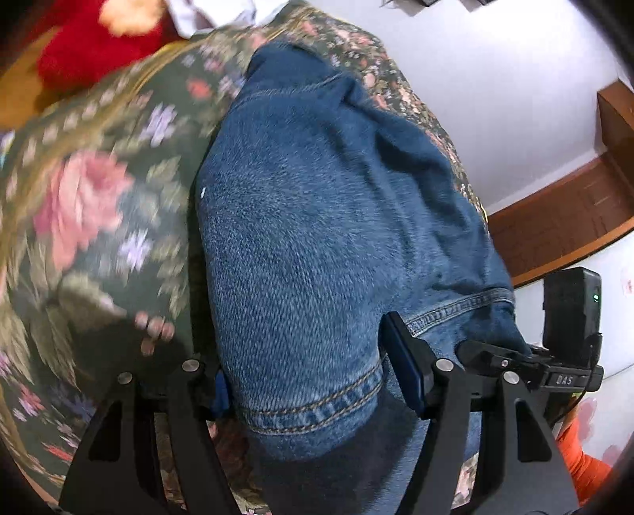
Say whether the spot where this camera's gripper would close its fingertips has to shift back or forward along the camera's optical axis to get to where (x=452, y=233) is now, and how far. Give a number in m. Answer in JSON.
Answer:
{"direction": "forward", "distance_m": 0.022}

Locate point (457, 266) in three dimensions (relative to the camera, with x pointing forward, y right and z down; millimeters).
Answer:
(151, 97, 8)

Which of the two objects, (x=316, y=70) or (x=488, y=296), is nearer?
(x=316, y=70)

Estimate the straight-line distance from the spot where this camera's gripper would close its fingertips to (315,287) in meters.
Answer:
0.05

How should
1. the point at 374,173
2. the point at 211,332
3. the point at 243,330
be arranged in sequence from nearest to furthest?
the point at 243,330, the point at 211,332, the point at 374,173

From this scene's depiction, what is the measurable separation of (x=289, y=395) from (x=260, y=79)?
15.4 cm

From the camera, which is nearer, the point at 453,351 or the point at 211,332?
the point at 211,332

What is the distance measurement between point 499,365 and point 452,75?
1.65 metres

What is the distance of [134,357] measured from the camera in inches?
2.91

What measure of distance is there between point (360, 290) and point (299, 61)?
14.1cm

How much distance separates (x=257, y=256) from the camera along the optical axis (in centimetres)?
8.4

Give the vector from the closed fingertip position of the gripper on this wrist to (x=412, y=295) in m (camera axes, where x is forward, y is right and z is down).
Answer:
(0.001, 0.054, -0.012)

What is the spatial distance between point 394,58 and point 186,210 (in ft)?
5.02

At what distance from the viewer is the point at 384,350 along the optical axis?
4.09 inches

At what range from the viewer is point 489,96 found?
1062 millimetres

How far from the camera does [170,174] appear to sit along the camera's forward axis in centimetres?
10.1

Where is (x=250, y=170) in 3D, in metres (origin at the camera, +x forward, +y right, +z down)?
(0.094, -0.028, -0.035)

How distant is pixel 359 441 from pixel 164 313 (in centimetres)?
10.0

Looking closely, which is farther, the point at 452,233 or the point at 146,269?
the point at 452,233

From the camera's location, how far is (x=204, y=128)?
4.86 inches

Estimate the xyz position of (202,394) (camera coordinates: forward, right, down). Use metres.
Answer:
(0.065, -0.038, 0.046)

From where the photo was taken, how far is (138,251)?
0.274 feet

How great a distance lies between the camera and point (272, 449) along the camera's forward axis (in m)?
0.07

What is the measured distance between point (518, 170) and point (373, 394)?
2.43 metres

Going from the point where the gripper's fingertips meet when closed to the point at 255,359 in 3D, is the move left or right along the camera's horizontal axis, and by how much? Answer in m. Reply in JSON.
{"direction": "left", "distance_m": 0.021}

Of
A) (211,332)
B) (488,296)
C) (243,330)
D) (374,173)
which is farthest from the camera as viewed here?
(488,296)

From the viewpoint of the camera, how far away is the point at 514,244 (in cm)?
167.4
